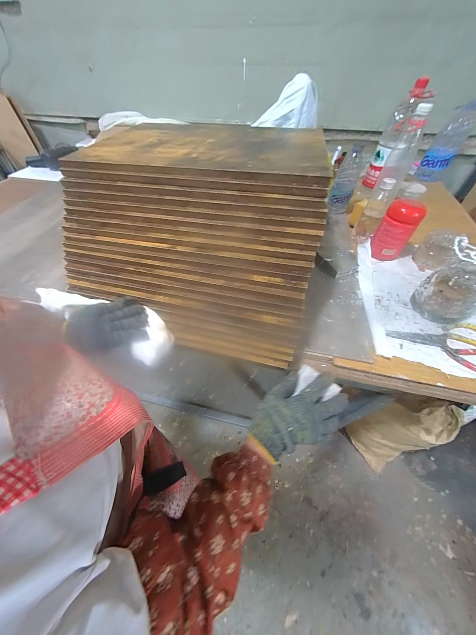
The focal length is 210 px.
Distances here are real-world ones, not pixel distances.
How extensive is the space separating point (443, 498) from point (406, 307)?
1033 mm

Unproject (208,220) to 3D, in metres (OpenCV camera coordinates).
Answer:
(-0.051, -0.168, 0.370)

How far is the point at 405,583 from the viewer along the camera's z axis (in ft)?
2.507

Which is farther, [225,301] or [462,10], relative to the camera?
[462,10]

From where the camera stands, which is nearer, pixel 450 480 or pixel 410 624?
pixel 410 624

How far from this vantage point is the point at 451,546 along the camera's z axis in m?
0.837

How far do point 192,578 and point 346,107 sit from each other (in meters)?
1.558

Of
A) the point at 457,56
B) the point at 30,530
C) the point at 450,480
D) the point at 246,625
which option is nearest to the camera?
the point at 30,530

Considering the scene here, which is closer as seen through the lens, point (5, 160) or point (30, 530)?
point (30, 530)

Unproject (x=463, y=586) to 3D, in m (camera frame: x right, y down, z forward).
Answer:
(0.821, 0.979, 0.779)

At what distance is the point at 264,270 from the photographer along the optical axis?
0.368 meters

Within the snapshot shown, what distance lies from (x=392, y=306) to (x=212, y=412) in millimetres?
966

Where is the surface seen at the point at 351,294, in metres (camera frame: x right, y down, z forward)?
(0.270, -0.054, 0.510)

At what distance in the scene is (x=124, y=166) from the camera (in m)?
0.379

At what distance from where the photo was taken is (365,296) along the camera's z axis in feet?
1.699

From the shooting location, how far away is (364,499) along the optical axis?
903 millimetres

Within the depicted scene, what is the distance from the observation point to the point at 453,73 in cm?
79.9

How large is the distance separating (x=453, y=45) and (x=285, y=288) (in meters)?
1.203

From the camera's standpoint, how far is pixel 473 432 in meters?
1.064

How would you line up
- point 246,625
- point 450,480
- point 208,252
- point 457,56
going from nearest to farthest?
point 208,252 < point 246,625 < point 457,56 < point 450,480

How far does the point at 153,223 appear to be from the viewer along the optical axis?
0.388 m

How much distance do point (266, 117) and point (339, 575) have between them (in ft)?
5.187

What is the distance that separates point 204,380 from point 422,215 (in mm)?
1178
